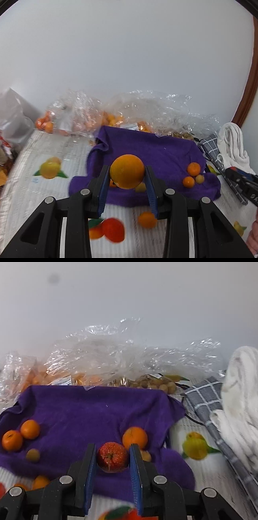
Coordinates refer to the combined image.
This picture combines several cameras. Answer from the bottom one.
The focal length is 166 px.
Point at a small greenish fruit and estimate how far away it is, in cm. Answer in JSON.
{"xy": [33, 455], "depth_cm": 24.6}
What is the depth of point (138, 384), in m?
0.366
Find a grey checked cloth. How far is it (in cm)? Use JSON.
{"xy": [232, 462], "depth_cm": 20.3}
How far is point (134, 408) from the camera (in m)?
0.327
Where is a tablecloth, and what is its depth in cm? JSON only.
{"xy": [204, 479], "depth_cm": 21.4}
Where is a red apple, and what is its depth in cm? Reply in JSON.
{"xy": [112, 457], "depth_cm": 10.9}
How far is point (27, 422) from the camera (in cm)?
29.0
